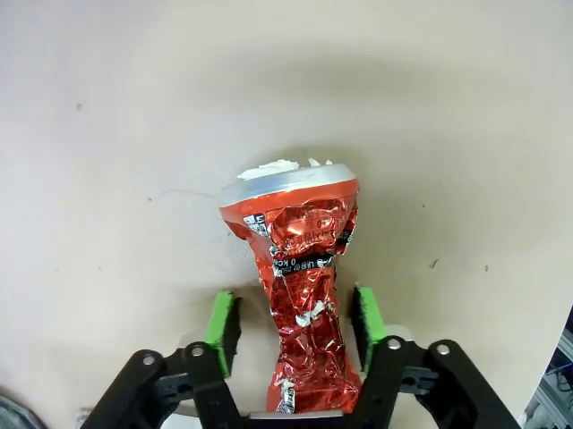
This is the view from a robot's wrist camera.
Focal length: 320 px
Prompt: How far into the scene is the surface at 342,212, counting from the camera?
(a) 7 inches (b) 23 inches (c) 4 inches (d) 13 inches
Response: (c)

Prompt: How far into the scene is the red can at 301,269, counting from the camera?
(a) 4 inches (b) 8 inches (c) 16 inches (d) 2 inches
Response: (a)

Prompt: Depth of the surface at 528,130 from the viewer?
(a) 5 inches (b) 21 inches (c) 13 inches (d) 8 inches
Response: (a)

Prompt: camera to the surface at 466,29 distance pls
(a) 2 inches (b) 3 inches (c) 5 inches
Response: (c)

